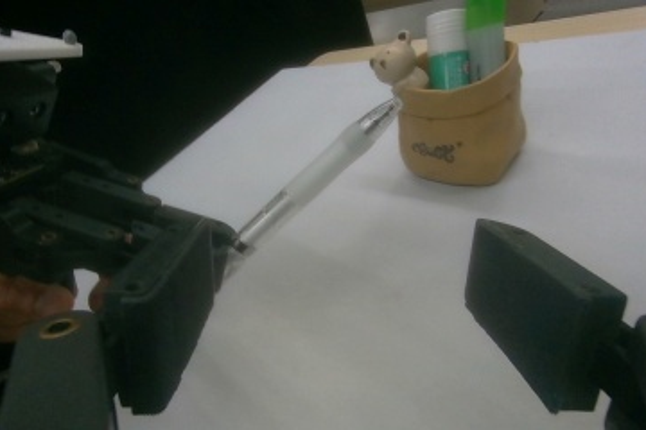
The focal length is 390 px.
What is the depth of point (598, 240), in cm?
20.5
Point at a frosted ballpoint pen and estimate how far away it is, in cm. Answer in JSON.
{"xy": [356, 138], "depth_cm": 14.5}
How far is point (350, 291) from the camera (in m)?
0.249
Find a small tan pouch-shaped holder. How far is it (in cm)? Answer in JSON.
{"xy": [462, 128], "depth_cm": 24.3}
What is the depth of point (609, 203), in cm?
21.9
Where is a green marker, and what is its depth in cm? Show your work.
Location: (478, 40)
Opposite edges: (467, 41), (503, 41)
Size in pixels = 503 - 467 = 36 px
Physical size ~ 2.2 cm
Depth = focal length * physical size / size in pixels = 390 * 2.2 / 36 = 23.8 cm
